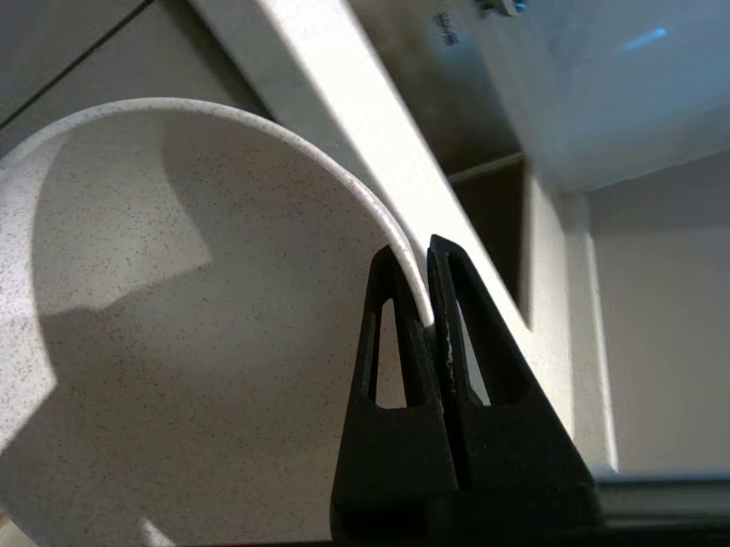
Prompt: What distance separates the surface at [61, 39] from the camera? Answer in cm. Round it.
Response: 34 cm, roughly.

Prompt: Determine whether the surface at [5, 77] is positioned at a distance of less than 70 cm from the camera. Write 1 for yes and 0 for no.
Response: 1

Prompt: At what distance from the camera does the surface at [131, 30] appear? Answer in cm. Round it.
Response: 33 cm, roughly.

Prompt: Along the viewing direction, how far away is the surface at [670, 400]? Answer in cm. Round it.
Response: The depth is 57 cm.

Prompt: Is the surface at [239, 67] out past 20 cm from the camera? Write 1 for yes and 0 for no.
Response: 1

